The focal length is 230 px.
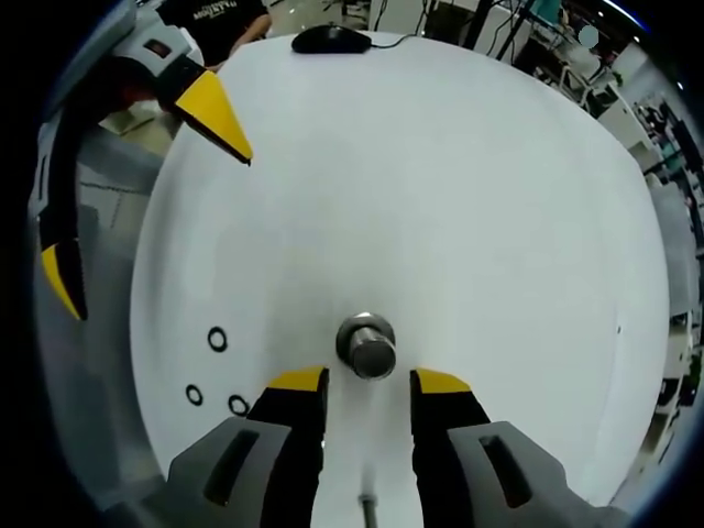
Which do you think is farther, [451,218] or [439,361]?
[451,218]

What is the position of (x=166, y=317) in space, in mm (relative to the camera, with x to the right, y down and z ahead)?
(-165, 41, 144)

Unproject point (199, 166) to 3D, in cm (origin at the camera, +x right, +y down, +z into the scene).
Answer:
(-15.7, -10.0, 17.2)

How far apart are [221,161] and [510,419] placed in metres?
0.350

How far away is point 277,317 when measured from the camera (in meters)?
0.150

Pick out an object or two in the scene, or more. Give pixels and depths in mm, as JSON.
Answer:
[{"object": "large bolt", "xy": [365, 347], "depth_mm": 85}]

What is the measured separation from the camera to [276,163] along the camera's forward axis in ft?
0.567

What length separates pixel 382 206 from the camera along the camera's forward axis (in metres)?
0.169

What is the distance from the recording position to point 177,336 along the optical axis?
0.142m

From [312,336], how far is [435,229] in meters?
0.116

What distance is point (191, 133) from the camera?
0.181 m

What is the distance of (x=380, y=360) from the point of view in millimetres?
85

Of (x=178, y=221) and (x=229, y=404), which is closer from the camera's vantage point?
(x=229, y=404)

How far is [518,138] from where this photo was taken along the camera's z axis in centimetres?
19.6

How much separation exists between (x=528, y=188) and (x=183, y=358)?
35.2 cm

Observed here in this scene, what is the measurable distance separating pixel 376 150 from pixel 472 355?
0.591ft

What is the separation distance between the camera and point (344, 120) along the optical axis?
0.184m
